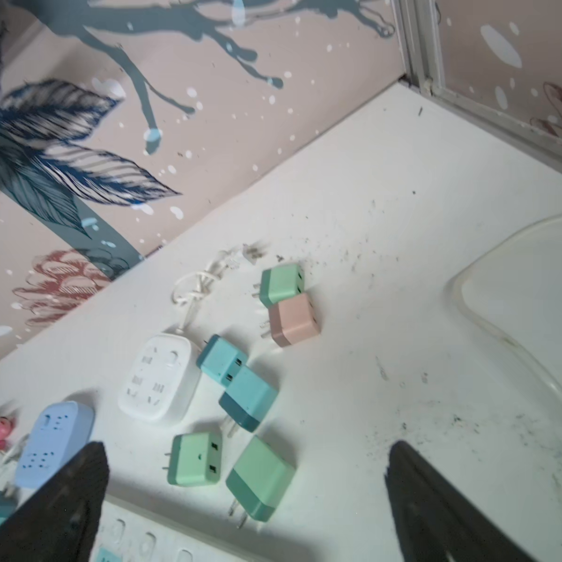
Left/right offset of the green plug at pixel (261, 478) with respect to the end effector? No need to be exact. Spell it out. fourteen millimetres to the right
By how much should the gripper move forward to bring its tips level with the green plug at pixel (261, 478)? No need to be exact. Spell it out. ninety-eight millimetres
